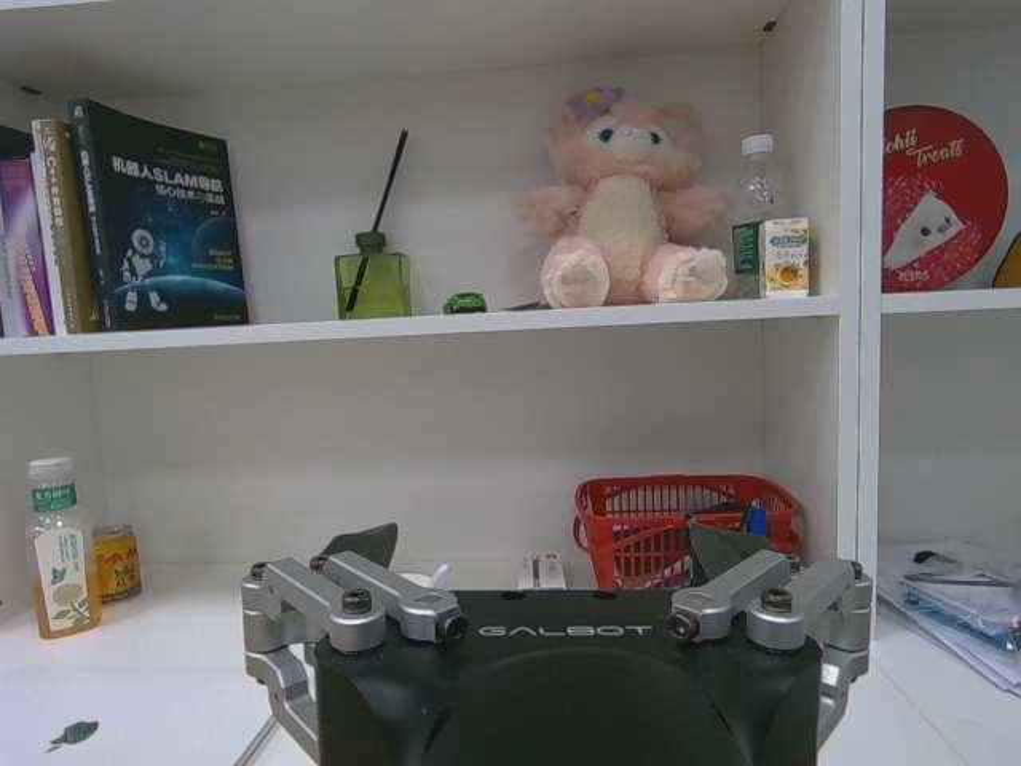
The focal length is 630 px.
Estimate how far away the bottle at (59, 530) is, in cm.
73.7
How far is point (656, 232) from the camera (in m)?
0.723
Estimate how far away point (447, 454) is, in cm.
89.0
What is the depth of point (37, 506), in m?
0.715
